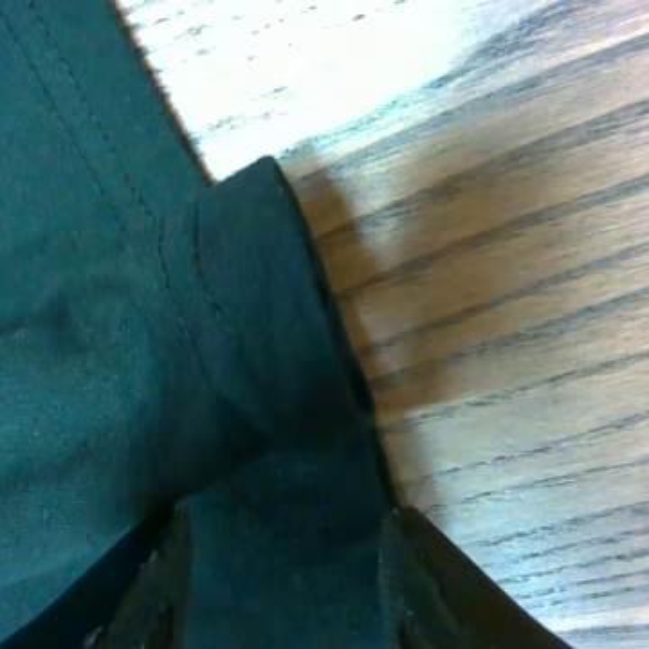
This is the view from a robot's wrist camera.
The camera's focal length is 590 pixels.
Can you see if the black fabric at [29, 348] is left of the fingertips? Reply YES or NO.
YES
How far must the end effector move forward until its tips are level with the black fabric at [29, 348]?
~3.7 centimeters
